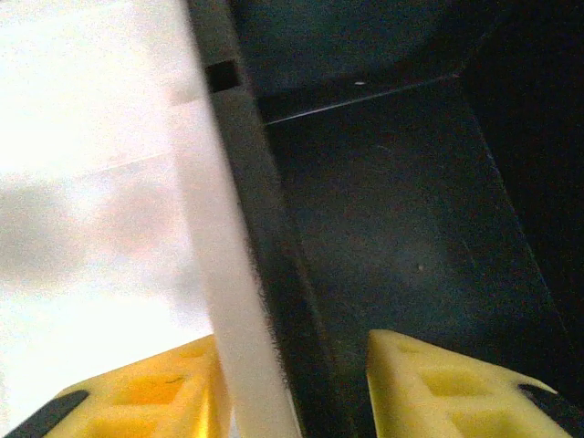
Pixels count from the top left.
* **point 455,319 distance from viewpoint:** 145mm.
* **point 46,35 vs point 19,285 nearer:** Point 19,285.
* **point 92,265 depth value:** 148mm.
* **range point 92,265 to point 46,35:** 114mm.
